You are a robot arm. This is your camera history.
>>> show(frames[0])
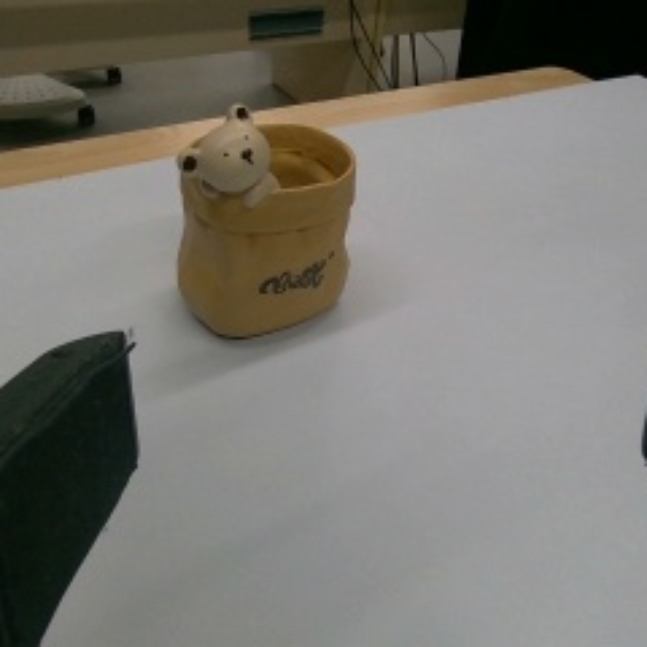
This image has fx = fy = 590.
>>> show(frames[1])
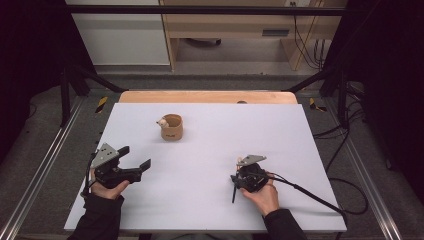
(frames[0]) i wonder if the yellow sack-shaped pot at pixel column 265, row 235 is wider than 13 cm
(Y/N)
N
